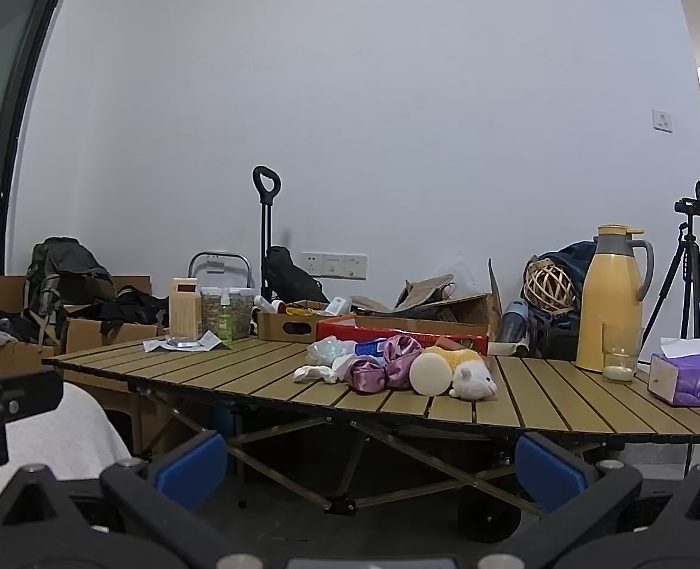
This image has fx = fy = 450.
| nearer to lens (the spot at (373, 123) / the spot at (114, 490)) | spot at (114, 490) |
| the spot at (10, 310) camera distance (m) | 1.6 |
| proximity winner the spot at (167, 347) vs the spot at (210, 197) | spot at (167, 347) |
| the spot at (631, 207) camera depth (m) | 1.4 |
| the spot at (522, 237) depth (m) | 1.5 |
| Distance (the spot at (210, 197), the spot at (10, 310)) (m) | 1.1 |
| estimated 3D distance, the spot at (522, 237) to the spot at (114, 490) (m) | 1.6 |
